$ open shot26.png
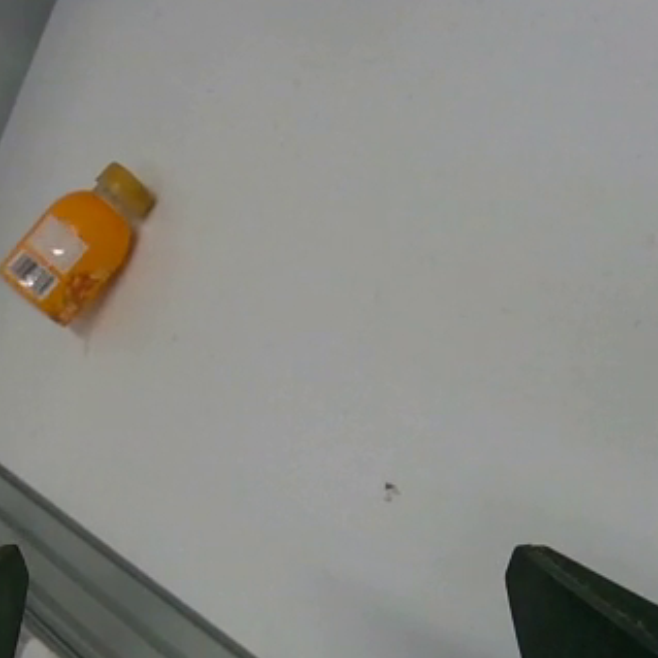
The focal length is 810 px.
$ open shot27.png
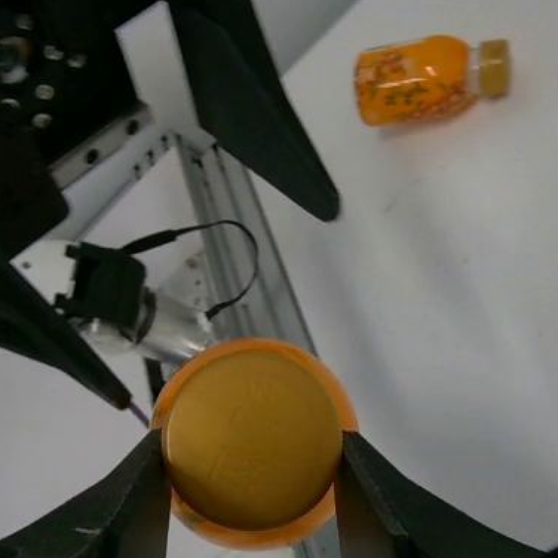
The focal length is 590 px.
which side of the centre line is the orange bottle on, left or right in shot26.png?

left

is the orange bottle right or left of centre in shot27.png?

right

